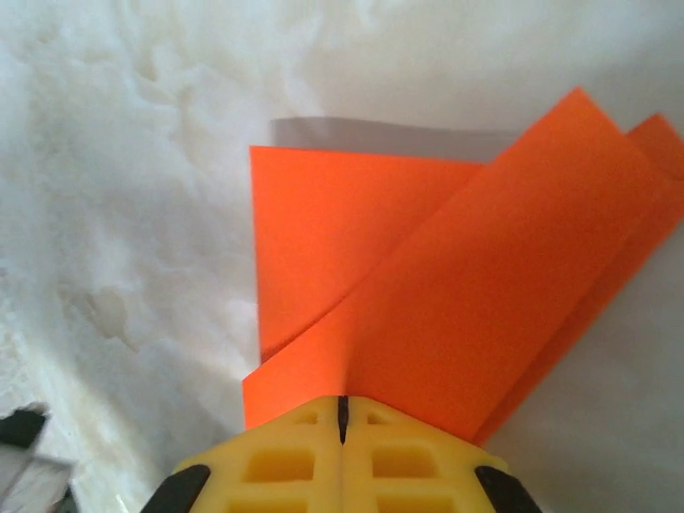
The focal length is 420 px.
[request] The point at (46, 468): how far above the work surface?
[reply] Its height is 0.054 metres.
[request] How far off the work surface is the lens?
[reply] It's 0.077 metres up.
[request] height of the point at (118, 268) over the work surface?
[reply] It's 0.000 metres up.
